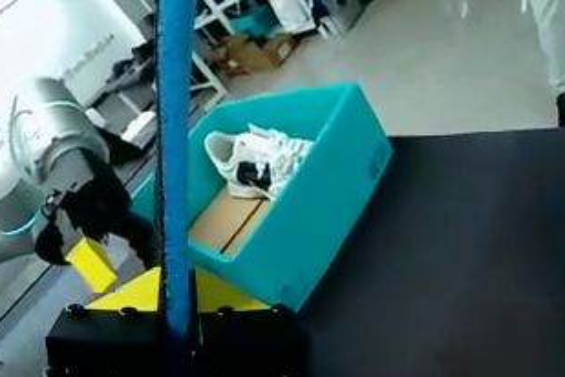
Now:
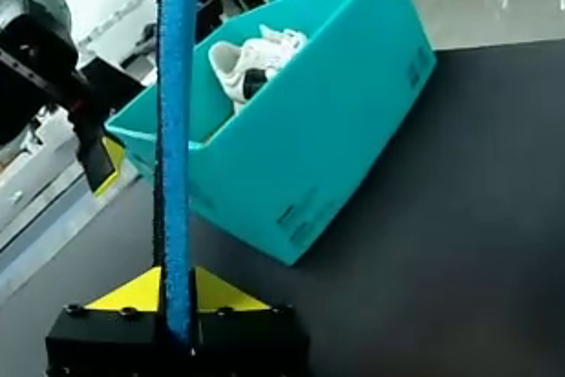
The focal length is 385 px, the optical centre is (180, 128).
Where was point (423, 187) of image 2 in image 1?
[380, 262]
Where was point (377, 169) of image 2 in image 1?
[347, 246]
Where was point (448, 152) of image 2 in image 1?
[399, 234]
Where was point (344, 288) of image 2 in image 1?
[328, 335]
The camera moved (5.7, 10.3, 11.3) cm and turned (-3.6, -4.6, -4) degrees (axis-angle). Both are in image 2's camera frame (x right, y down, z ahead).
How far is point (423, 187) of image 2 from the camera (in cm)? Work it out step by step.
In image 1: (380, 262)
Lens distortion: too large to triangulate
Depth by eye ≈ 27.0 cm
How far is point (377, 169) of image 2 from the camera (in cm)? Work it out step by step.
In image 1: (347, 246)
Lens distortion: too large to triangulate
Depth by eye ≈ 32.9 cm
